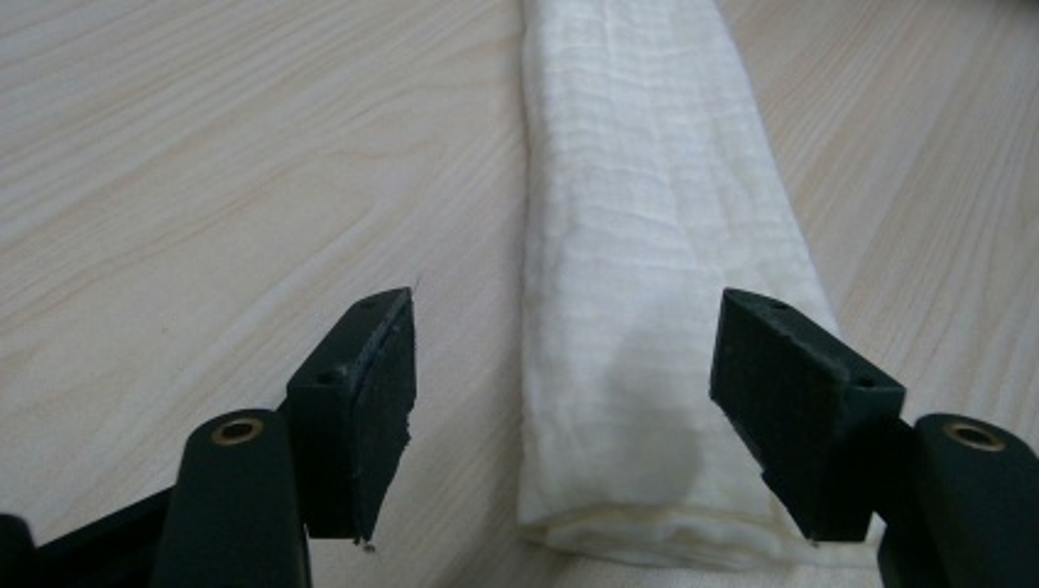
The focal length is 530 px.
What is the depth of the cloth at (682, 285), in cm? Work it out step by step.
True span ≈ 8.8 cm
Endpoints: (525, 285), (819, 285)
Span in the image = 819 − 525 = 294 px
Depth = focal length × true span ÷ span in the image = 530 × 8.8 ÷ 294 = 15.9 cm
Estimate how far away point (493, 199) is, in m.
0.16
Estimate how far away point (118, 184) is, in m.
0.15
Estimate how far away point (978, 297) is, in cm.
16.2
